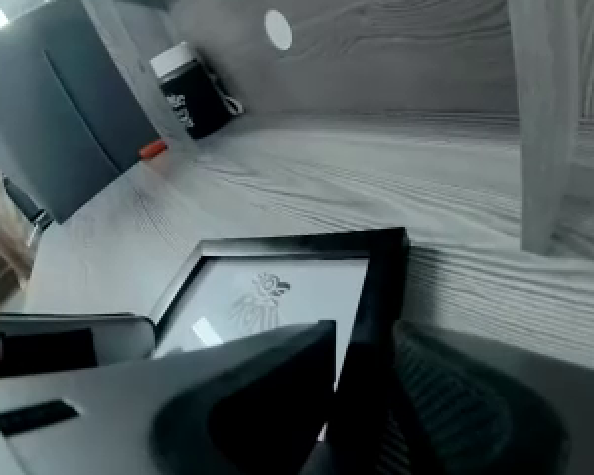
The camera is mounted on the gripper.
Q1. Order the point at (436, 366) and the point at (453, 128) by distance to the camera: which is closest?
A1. the point at (436, 366)

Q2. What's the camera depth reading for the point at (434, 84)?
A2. about 21.3 cm

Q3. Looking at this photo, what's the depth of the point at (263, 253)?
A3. about 16.7 cm

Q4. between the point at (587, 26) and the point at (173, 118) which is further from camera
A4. the point at (173, 118)

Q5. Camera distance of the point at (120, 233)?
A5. about 36.0 cm

